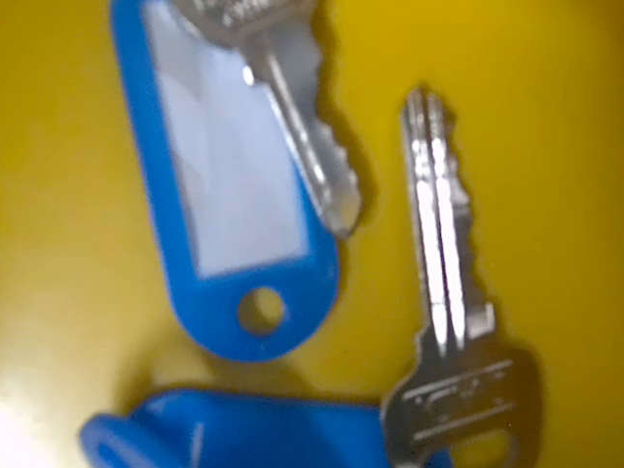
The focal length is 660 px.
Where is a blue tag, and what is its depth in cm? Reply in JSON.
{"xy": [241, 235], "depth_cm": 8.1}
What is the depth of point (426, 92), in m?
0.081
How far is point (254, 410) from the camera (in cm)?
8.8
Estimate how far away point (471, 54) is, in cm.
8.1
